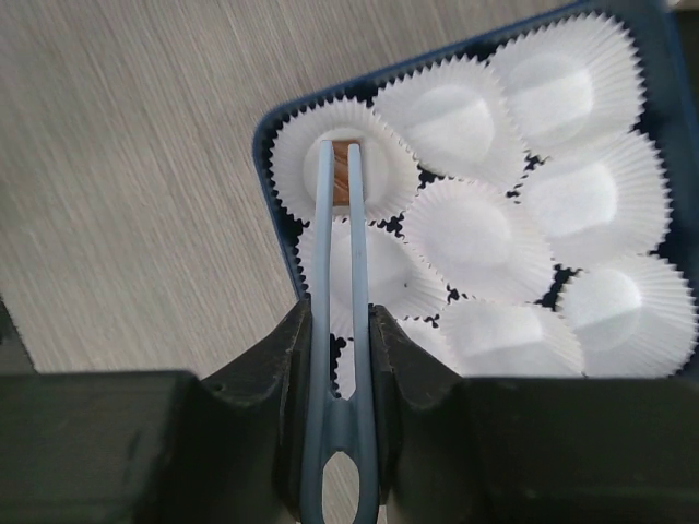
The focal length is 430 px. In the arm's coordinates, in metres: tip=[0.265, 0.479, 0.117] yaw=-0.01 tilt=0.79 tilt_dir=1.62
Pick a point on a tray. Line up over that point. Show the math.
Tray: pixel (668, 119)
Where the gripper would land: (352, 285)
Offset right in the image ≈ 0.141 m
Offset up in the image ≈ 0.080 m
Image right, in the arm's axes = (cos(yaw), sin(yaw)) = (cos(-0.01), sin(-0.01)) = (1.000, -0.010)
Image up, in the arm's axes = (-sin(yaw), cos(yaw)) = (0.010, 1.000)
Move = offset right × image right + offset up × image up = 0.141 × (1.000, -0.010) + 0.080 × (0.010, 1.000) = (0.142, 0.079) m
Goal = tip + move = (0.265, 0.479) + (0.142, 0.079) = (0.407, 0.558) m
Distance to move = √(0.142² + 0.079²) = 0.162 m
Lined up already (within 0.02 m)? 0.162 ≥ 0.02, so no
